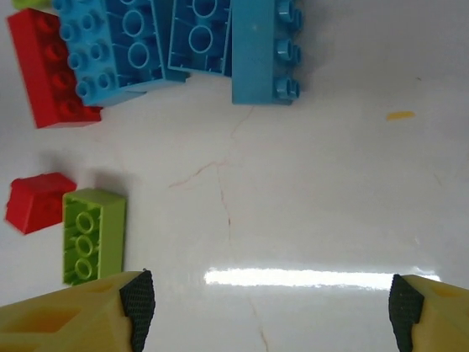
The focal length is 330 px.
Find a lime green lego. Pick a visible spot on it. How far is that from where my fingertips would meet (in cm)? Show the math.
Where the fingertips would meet: at (272, 288), depth ≈ 9.4 cm
Lime green lego: at (94, 212), depth ≈ 20.2 cm
Forward = object depth - fingertip depth = 20.2 - 9.4 = 10.8 cm
Right of the fingertips ≈ -10.8 cm
Down from the fingertips ≈ -0.8 cm
Total distance = √(forward² + right² + down²) = √(10.8² + (-10.8)² + (-0.8)²) = 15.3 cm
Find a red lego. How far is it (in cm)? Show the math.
Location: (39, 47)
Edges: (39, 11), (70, 125)
Size in pixels = √((70 - 39)² + (125 - 11)²) = 118 px
Physical size ≈ 6.4 cm
Depth = focal length × physical size / size in pixels = 330 × 6.4 / 118 = 17.9 cm
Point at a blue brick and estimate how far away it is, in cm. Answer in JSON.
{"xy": [266, 18], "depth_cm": 13.6}
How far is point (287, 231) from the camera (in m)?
0.181
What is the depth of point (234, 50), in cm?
14.2
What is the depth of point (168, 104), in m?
0.193
